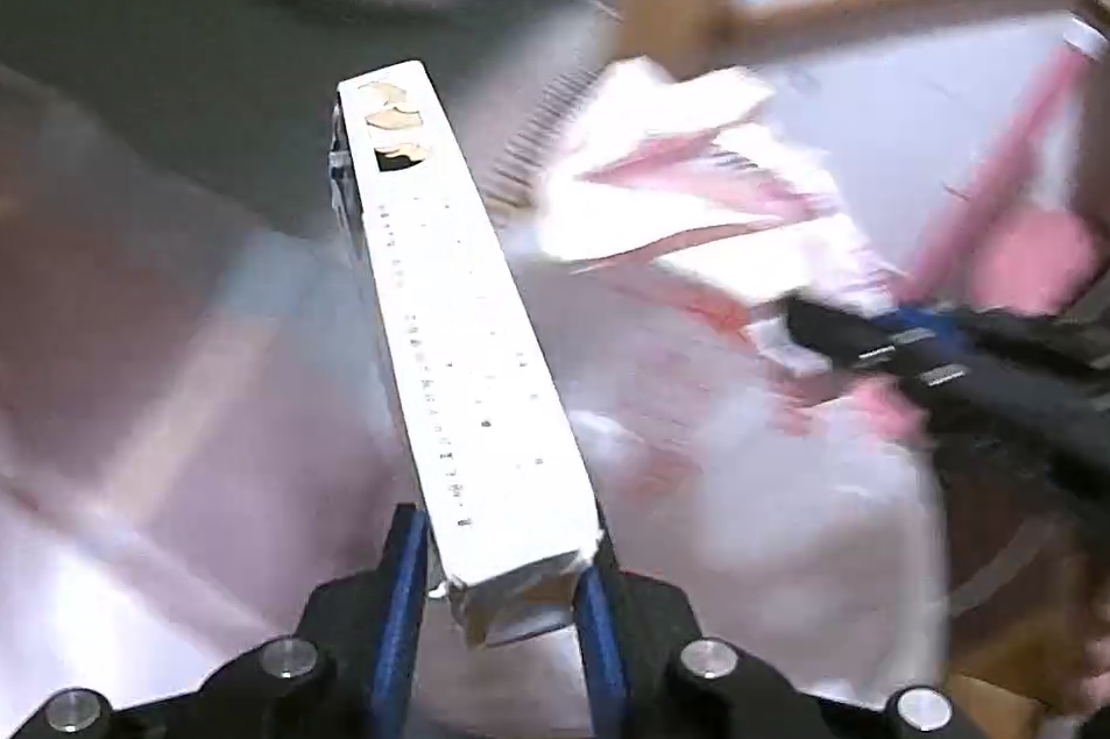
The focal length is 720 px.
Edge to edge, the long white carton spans 2.5 centimeters.
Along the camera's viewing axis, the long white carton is 10.7 centimeters out.
